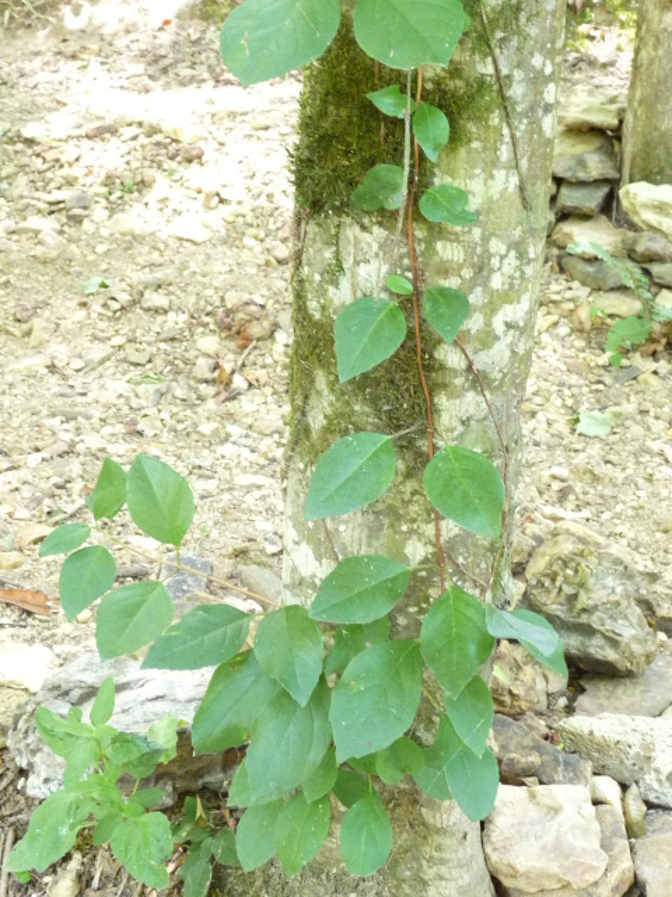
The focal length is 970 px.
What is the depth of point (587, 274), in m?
5.047
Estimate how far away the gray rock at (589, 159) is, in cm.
547.7
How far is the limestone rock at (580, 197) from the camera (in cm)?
540.6
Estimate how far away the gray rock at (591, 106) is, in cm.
561.3
